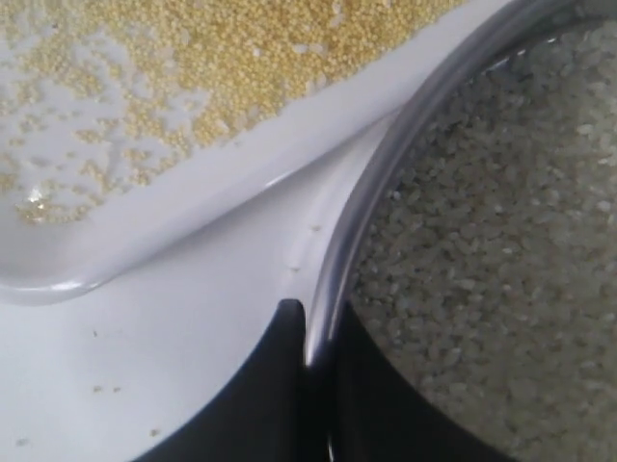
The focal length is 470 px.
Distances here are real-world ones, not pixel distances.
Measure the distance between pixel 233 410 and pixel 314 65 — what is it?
92 millimetres

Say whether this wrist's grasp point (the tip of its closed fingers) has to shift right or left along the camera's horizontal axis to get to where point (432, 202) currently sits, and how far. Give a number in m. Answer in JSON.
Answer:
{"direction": "right", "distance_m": 0.032}

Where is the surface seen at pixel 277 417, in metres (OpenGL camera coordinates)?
(-0.004, -0.030, -0.069)

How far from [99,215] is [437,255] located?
0.090 metres

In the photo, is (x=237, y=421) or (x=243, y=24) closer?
(x=237, y=421)

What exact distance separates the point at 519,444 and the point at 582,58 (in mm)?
107

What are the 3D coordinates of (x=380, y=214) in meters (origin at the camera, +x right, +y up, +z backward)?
(0.020, -0.001, -0.127)

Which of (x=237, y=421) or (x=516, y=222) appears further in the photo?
(x=516, y=222)

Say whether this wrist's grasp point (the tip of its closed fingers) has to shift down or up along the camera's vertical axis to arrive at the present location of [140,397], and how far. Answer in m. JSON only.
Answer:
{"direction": "down", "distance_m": 0.019}

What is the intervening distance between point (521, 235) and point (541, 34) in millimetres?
54

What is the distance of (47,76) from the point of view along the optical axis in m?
0.124

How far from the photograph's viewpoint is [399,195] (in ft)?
0.420

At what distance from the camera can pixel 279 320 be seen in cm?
10.4

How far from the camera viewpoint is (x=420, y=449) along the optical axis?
6.1 centimetres

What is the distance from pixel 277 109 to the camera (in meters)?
0.130

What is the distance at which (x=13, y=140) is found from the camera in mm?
123

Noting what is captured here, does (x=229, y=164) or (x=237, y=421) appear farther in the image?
(x=229, y=164)

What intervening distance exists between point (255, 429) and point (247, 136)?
0.265 feet

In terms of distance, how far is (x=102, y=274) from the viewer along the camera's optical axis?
12.4 cm

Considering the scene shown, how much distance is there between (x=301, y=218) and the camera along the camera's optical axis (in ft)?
0.439

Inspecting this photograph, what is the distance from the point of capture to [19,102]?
0.124 meters

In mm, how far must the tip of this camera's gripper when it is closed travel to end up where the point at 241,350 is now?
24

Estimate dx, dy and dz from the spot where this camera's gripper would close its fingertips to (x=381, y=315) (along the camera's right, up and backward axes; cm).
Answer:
(1.8, 0.4, -0.8)

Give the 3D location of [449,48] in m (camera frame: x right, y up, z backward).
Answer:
(0.040, 0.045, -0.133)

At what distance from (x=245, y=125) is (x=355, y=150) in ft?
0.102
